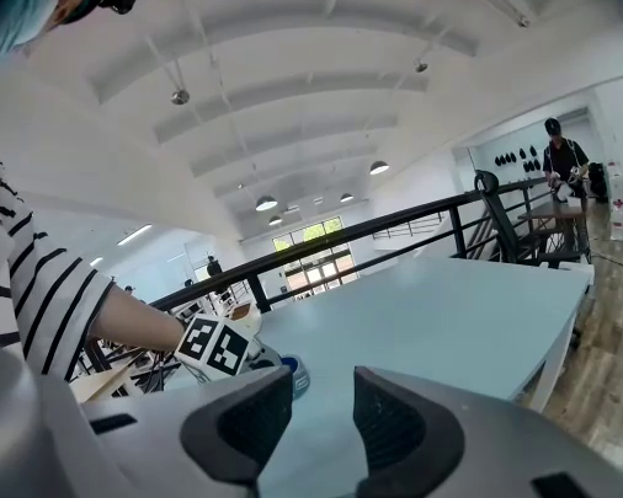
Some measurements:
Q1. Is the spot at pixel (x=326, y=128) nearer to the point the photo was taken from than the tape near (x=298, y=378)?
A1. nope

